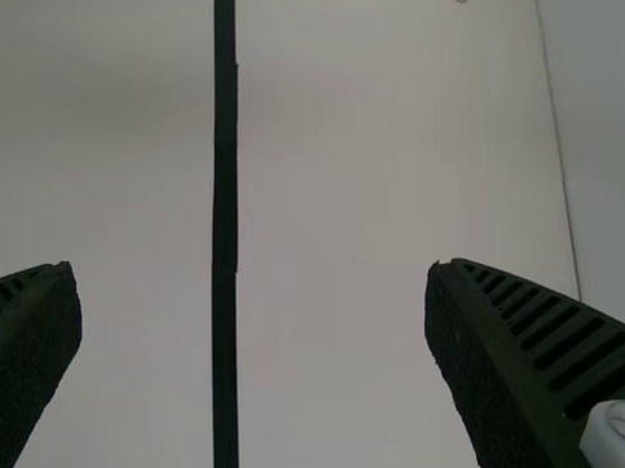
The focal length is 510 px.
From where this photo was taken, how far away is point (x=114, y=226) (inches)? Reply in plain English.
It's 14.7 inches away.
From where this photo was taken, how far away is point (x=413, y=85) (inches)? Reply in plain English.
It's 18.3 inches away.
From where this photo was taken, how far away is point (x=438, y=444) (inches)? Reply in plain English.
It's 15.5 inches away.
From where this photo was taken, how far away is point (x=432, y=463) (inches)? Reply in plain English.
It's 15.3 inches away.
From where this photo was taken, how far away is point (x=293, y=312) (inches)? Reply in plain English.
It's 15.4 inches away.
